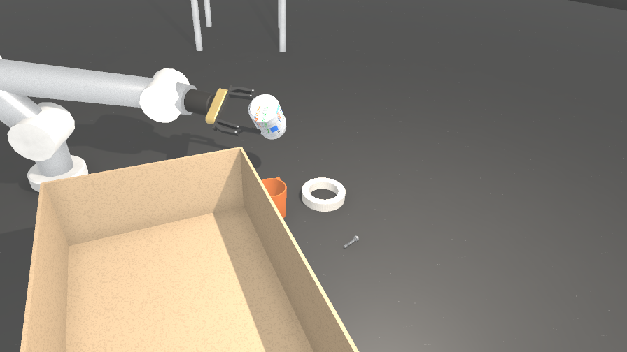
<question>What's the camera's distance to point (54, 27)? Use a full sentence.</question>
<answer>The z-distance from the camera to point (54, 27) is 212.3 centimetres.</answer>
<question>in the picture how much farther away point (474, 34) is than the jar near (267, 116)
Use a full sentence.</question>
<answer>In this image, point (474, 34) is behind the jar near (267, 116) by roughly 138.7 centimetres.</answer>
<question>Depth estimate for point (570, 285), please. Use a full sentence.</question>
<answer>Point (570, 285) appears at a camera distance of 89.5 centimetres.</answer>
